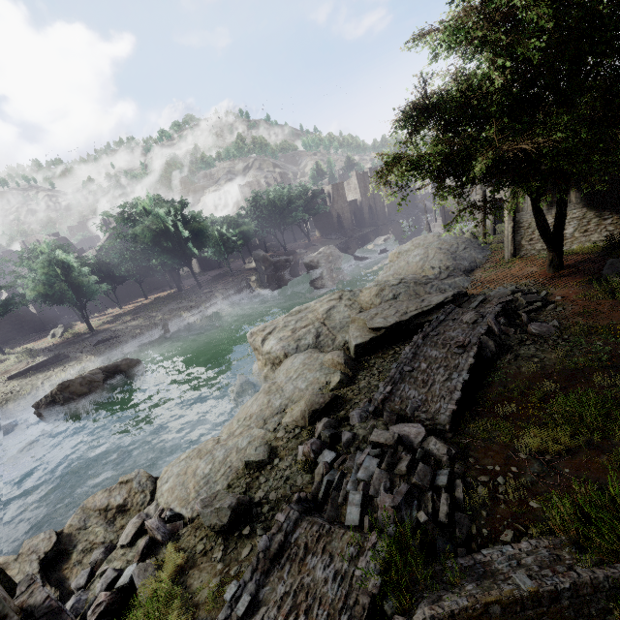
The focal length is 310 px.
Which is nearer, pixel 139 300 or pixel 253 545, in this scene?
pixel 253 545

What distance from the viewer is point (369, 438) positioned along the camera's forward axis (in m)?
7.28

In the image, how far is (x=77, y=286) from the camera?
28.8 m

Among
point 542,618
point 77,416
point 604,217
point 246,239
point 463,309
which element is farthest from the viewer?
point 246,239

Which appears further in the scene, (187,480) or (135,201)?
(135,201)

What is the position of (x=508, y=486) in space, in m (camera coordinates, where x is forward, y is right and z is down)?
(5.27, 3.37, 3.01)

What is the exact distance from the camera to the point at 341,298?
17062 millimetres

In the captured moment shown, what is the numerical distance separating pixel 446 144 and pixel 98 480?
1839cm

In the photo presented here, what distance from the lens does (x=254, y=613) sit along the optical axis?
440 centimetres

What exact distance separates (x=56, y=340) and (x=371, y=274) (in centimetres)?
3322

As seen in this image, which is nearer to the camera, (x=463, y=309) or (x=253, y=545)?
(x=253, y=545)

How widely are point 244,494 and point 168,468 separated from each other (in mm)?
3412

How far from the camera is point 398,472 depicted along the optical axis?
5836mm

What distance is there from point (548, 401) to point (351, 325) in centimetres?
804

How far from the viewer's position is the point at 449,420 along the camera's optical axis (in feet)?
23.1

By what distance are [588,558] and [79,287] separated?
3553cm

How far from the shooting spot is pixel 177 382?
20031mm

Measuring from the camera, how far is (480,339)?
948 cm

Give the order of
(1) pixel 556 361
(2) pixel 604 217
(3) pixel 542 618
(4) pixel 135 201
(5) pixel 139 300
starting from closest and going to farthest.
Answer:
1. (3) pixel 542 618
2. (1) pixel 556 361
3. (2) pixel 604 217
4. (4) pixel 135 201
5. (5) pixel 139 300

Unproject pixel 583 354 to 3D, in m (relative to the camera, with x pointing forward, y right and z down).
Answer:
(7.88, 6.96, 1.12)

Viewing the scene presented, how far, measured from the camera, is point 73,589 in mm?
7180

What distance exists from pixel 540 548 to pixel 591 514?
2.82 ft

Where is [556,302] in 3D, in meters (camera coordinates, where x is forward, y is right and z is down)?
(11.58, 9.21, -0.27)
